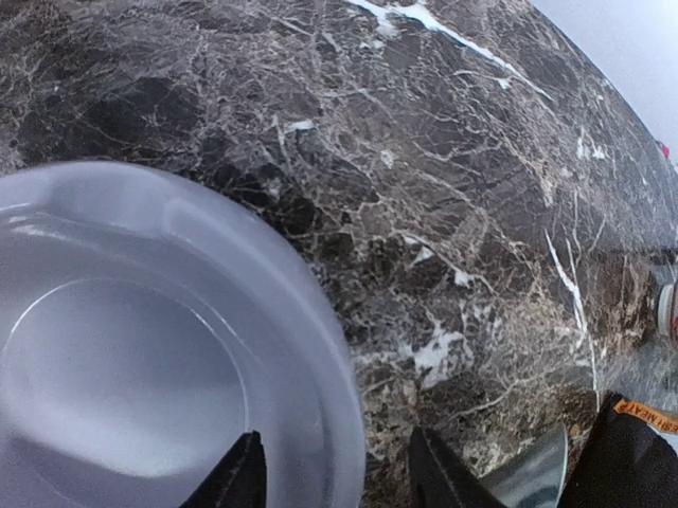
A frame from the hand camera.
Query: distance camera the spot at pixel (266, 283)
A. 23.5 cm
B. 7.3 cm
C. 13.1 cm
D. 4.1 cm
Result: B
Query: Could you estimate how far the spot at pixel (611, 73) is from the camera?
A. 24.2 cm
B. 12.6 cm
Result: A
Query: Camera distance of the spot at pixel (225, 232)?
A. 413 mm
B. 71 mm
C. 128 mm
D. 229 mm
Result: B
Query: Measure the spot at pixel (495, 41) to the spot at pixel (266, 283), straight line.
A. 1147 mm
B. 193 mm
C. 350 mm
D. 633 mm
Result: B
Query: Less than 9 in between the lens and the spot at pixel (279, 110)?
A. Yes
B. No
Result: A
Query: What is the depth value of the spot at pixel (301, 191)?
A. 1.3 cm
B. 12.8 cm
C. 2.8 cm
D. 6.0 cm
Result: B
